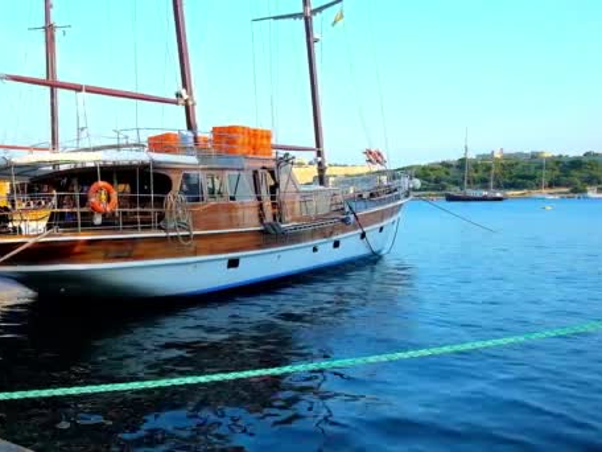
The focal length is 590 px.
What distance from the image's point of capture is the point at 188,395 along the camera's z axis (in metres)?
8.66

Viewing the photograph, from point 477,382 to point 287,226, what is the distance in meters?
9.13

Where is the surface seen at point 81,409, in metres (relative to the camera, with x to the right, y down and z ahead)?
(-3.04, 2.53, 8.08)

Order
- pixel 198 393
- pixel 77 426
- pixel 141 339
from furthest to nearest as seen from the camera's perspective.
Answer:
pixel 141 339 → pixel 198 393 → pixel 77 426

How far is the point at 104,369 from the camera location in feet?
32.6

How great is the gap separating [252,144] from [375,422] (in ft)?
40.2

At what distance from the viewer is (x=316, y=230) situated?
19.7 metres

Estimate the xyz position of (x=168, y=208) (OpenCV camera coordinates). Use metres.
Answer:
(-3.20, -0.43, 14.21)

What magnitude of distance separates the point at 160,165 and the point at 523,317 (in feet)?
31.3

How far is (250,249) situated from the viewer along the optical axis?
1671 cm

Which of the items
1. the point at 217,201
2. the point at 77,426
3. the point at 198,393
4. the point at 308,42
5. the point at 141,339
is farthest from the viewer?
the point at 308,42

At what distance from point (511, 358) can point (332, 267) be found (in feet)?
40.1

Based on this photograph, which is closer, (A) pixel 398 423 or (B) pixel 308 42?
(A) pixel 398 423

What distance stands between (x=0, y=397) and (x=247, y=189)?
1267 cm

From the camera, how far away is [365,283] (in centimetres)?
2001

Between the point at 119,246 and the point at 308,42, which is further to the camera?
the point at 308,42

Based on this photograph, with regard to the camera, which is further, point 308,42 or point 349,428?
point 308,42

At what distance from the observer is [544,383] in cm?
937

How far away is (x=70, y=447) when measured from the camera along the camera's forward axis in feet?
22.4

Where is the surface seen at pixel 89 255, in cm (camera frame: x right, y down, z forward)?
(-466, 65, 1285)

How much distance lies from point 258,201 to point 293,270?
3.02m

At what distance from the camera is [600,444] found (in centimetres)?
722

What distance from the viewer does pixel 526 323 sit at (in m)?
13.9
